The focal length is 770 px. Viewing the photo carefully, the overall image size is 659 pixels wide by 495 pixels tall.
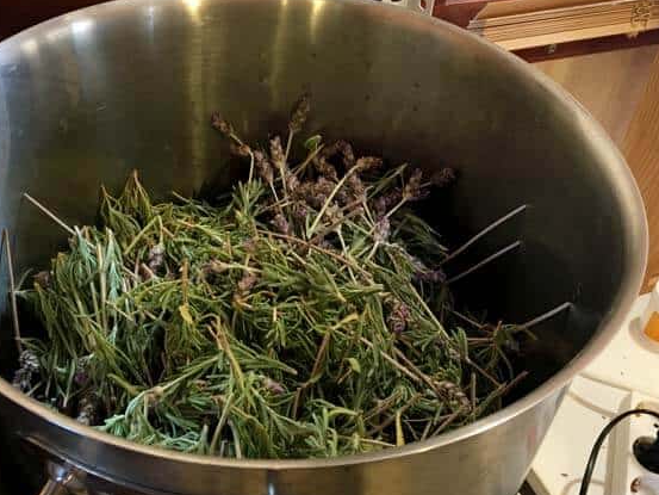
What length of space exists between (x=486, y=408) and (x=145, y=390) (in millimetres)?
260

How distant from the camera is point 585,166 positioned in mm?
602

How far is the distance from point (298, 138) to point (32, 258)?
0.90 feet

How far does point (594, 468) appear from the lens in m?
0.81

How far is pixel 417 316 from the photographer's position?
0.64 m

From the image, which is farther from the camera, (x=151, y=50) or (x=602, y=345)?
(x=151, y=50)

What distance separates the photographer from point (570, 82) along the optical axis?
108 cm

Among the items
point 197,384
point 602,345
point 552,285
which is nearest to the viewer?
point 602,345

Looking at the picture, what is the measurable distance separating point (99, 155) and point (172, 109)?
80 millimetres

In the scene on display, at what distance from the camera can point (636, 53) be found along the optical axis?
3.56ft

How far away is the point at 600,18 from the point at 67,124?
689mm

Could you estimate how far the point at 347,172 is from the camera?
731 millimetres

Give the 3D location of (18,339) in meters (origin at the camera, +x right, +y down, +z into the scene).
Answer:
(-0.25, 0.07, 0.61)

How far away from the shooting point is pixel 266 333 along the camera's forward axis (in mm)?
596

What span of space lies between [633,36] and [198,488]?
2.97 ft

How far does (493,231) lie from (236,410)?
1.07 ft

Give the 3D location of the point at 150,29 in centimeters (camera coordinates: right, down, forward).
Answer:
(-16, -19, 67)

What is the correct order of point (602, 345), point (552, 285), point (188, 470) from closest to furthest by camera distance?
point (188, 470), point (602, 345), point (552, 285)

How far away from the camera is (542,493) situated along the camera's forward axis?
801 mm

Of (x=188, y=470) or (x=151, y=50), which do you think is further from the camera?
(x=151, y=50)

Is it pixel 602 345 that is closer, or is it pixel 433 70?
pixel 602 345

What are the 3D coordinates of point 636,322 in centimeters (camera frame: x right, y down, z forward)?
(41, 10, 102)

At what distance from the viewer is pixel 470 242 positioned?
0.73 meters
